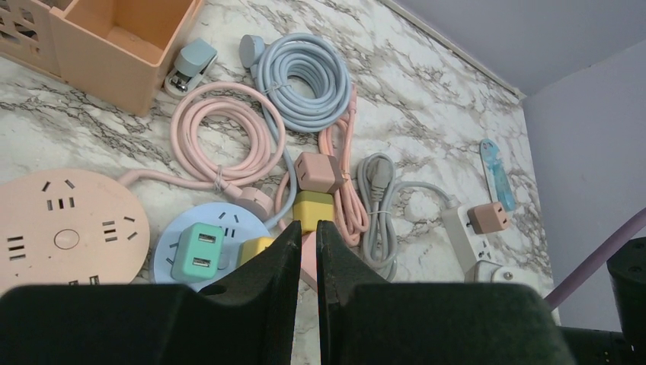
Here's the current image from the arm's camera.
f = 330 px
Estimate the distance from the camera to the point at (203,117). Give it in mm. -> about 334mm
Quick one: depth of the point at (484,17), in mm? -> about 656mm
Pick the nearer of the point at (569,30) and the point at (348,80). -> the point at (348,80)
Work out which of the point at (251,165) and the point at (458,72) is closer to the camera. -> the point at (251,165)
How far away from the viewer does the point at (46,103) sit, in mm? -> about 276mm
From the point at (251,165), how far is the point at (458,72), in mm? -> about 534mm
